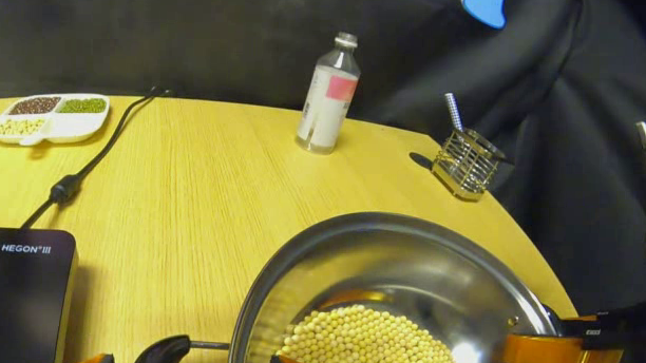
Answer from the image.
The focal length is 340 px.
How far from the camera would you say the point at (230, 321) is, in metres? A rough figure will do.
roughly 0.20 m

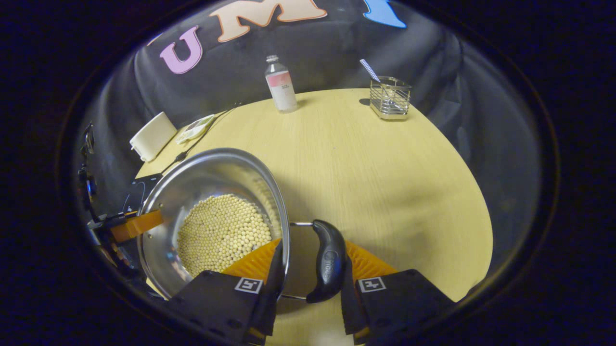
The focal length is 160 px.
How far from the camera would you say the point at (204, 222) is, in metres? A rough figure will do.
roughly 0.20 m

